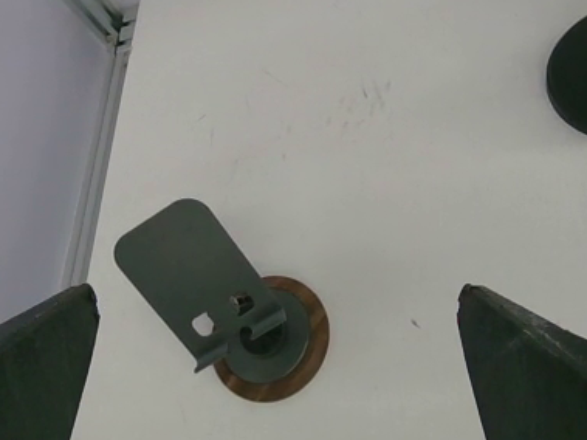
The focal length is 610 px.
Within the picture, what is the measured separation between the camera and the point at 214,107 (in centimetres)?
57.7

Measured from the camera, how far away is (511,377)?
11.6 cm

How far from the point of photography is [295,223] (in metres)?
0.485

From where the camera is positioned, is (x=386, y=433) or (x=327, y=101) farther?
(x=327, y=101)

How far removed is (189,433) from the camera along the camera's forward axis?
1.454 feet

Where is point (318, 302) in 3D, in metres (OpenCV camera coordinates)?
(0.018, 0.061, 0.444)

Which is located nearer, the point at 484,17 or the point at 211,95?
the point at 484,17

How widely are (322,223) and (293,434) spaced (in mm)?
158

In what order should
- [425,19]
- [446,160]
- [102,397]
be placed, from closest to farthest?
1. [446,160]
2. [102,397]
3. [425,19]

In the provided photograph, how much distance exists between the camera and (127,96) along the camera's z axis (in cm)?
63.5

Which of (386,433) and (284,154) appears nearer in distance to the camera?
(386,433)

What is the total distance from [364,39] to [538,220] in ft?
0.754

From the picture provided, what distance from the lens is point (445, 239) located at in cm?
43.0

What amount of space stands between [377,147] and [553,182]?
135mm

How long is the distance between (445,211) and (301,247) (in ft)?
0.368

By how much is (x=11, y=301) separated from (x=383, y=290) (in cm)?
34.6

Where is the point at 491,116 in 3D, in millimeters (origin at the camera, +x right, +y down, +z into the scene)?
(148, -77, 458)

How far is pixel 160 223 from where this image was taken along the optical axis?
360 millimetres

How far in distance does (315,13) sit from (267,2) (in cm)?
6.2

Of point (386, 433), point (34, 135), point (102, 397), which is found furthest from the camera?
point (34, 135)

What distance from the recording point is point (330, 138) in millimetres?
508

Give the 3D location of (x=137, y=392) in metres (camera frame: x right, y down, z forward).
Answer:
(-0.124, 0.137, 0.476)

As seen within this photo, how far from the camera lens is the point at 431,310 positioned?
41.3 cm
